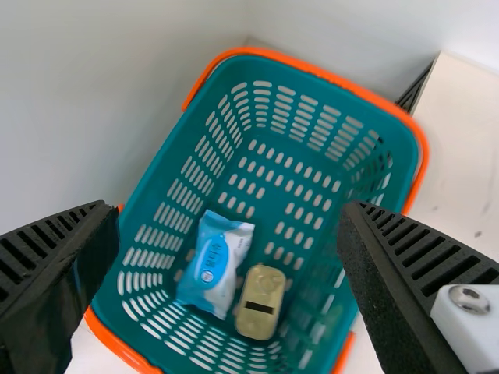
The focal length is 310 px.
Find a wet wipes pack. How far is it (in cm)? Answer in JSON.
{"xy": [207, 286], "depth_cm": 43.9}
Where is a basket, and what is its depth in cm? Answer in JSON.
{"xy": [276, 142], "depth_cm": 54.5}
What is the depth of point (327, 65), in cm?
55.5
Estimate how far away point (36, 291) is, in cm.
6.8
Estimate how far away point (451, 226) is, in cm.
36.8
